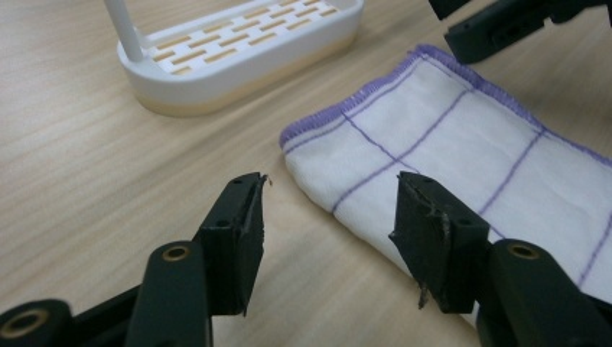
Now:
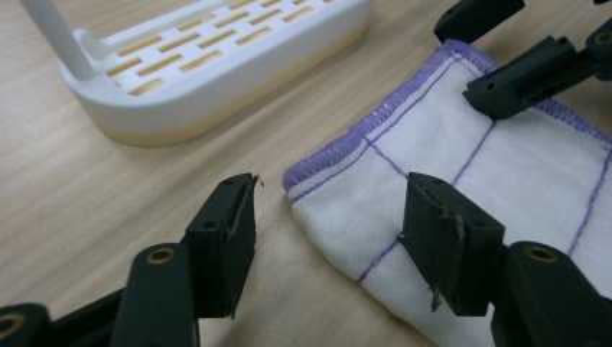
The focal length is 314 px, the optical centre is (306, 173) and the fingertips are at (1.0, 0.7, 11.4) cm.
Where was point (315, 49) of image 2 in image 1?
[311, 51]
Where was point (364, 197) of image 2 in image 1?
[340, 155]
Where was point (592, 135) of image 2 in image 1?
[528, 120]
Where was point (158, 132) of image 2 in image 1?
[186, 104]
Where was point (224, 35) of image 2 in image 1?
[239, 37]
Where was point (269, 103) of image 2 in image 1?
[271, 90]
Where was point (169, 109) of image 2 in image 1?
[197, 85]
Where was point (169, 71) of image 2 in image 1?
[196, 62]
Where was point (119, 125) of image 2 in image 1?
[157, 96]
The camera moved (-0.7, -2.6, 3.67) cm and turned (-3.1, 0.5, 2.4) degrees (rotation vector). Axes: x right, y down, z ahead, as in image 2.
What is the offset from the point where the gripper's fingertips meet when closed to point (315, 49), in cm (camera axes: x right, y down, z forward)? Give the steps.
In image 1: (311, 51)
Lens distortion: small
Corrected for the turn = (311, 51) rotated by (3.1, -0.5, -2.4) degrees = (303, 31)
Shift in y = 31 - 49 = -18 px
Pixels from centre = 31 - 173 = -142 px
Depth = (focal length * move down - pixels from centre * move ahead) / shift = (314 * (-2.6) - (-142) * 3.67) / (-18) = (-816.4 - (-521.14)) / (-18) = -295.26 / (-18) = 16.4 cm
Right of the camera = (x - centre x) * depth / focal length = (315 - 306) * 16.4 / 314 = 0.5 cm
Down from the camera = (y - centre y) * depth / focal length = (49 - 173) * 16.4 / 314 = -6.5 cm
From the fingertips = (right, down, depth) - fingertips = (0.5, -6.5, 16.4) - (1.0, 0.7, 11.4) = (-0.5, -7.2, 5.0) cm
Would closing now pinch that exact spot? no
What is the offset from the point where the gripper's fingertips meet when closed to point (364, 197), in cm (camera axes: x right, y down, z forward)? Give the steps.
In image 1: (340, 155)
Lens distortion: small
Corrected for the turn = (340, 155) rotated by (3.1, -0.5, -2.4) degrees = (336, 137)
Shift in y = 137 - 197 = -60 px
Pixels from centre = 137 - 173 = -36 px
Depth = (focal length * move down - pixels from centre * move ahead) / shift = (314 * (-2.6) - (-36) * 3.67) / (-60) = (-816.4 - (-132.12)) / (-60) = -684.28 / (-60) = 11.4 cm
Right of the camera = (x - centre x) * depth / focal length = (364 - 306) * 11.4 / 314 = 2.1 cm
Down from the camera = (y - centre y) * depth / focal length = (197 - 173) * 11.4 / 314 = 0.9 cm
From the fingertips = (right, down, depth) - fingertips = (2.1, 0.9, 11.4) - (1.0, 0.7, 11.4) = (1.1, 0.2, 0.0) cm
Would closing now pinch that exact spot? yes
